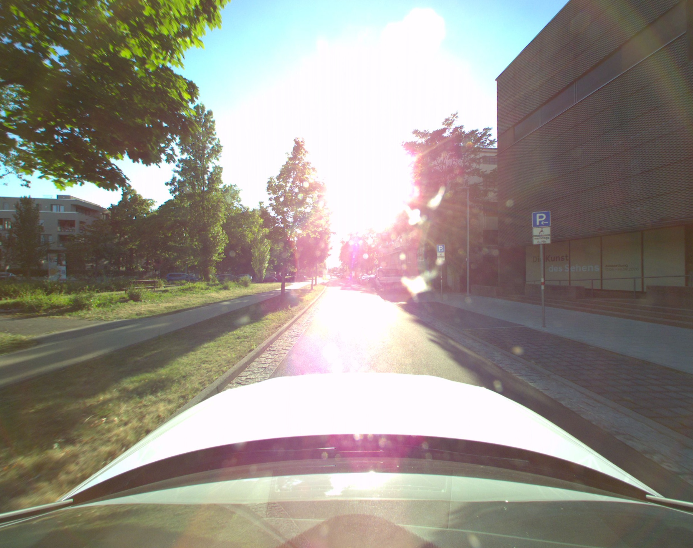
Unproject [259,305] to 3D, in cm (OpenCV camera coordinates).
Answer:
(-387, 137, 1207)

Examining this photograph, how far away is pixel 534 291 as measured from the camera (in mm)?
13610

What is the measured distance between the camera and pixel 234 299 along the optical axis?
46.8ft

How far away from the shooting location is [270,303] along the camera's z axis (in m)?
12.9

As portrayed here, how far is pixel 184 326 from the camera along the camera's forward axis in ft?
23.9

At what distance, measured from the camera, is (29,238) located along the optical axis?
45.2 m

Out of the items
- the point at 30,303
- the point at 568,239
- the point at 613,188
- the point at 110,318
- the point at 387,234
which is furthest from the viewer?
the point at 387,234

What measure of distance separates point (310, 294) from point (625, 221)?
668 inches

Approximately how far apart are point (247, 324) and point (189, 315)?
2.64 metres

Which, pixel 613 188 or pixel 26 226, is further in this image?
pixel 26 226

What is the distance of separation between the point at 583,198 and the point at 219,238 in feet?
105

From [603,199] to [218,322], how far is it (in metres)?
16.7

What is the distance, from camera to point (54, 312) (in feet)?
28.4

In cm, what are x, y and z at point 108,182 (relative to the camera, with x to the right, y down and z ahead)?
(-349, -132, 398)

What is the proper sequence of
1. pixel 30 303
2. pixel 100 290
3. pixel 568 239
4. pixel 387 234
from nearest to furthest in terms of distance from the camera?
pixel 30 303, pixel 568 239, pixel 100 290, pixel 387 234

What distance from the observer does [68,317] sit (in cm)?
808

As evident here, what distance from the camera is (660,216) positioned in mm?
10072

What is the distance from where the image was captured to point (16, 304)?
912 centimetres

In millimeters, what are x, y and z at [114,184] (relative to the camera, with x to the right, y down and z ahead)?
(-3413, -1300, 3999)

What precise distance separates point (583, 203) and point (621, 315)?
696cm

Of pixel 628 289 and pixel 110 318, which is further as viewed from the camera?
pixel 628 289

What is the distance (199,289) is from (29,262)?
5013 cm

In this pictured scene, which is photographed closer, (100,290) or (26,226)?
(100,290)
